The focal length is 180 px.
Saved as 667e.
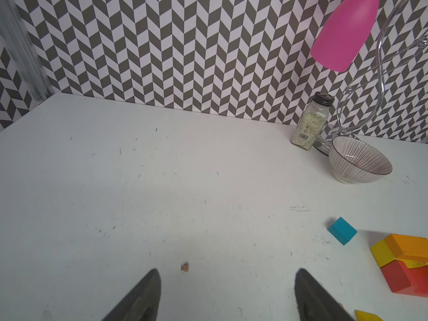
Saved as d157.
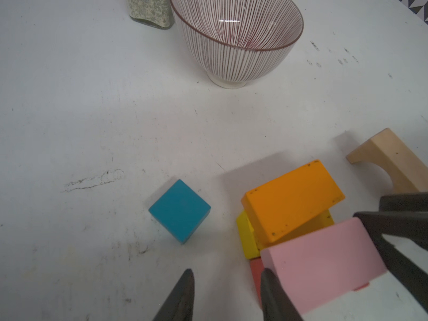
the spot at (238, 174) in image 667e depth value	33.8 cm
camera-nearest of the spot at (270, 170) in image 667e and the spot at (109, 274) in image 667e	the spot at (109, 274) in image 667e
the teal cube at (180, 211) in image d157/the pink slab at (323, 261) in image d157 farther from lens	the teal cube
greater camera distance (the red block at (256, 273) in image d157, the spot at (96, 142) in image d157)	the spot at (96, 142) in image d157
